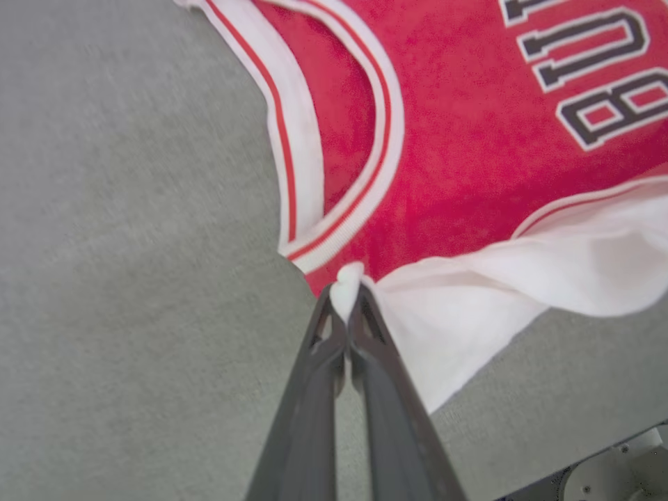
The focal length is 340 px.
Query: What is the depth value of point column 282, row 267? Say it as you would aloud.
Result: Eighteen centimetres
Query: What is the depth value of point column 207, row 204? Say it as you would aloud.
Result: Eighteen centimetres
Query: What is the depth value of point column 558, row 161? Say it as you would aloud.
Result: Sixteen centimetres
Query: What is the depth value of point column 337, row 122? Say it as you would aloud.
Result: Sixteen centimetres
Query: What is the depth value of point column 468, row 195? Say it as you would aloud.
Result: Sixteen centimetres
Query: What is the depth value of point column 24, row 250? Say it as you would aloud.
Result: Nineteen centimetres
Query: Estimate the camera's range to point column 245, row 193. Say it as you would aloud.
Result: Eighteen centimetres
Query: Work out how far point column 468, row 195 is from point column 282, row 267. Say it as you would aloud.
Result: Ten centimetres
